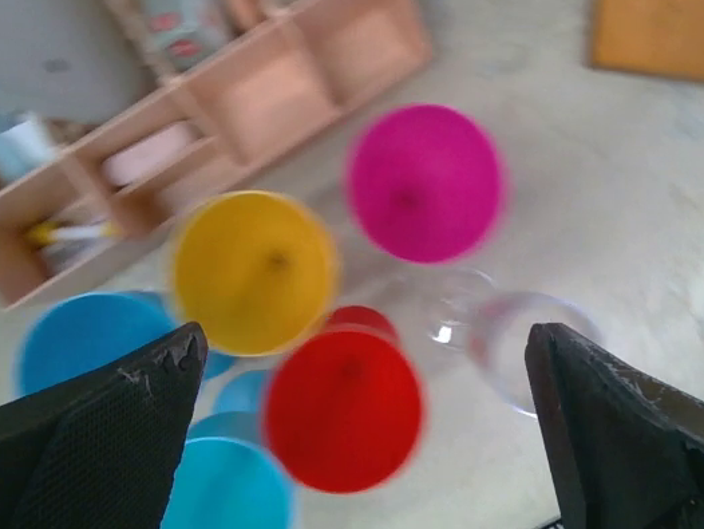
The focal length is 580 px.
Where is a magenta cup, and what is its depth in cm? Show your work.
Location: (426, 168)
Edges: (370, 128), (482, 240)
Span in the image = sqrt((482 - 370)**2 + (240 - 128)**2) = 158 px
Real span ~ 8.2 cm
Depth = focal length * real span / span in the image = 580 * 8.2 / 158 = 30.1 cm
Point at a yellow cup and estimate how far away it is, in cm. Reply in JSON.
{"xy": [256, 251], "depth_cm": 33.0}
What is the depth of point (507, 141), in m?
0.468
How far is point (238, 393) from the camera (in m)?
0.444
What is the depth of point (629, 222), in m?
0.477
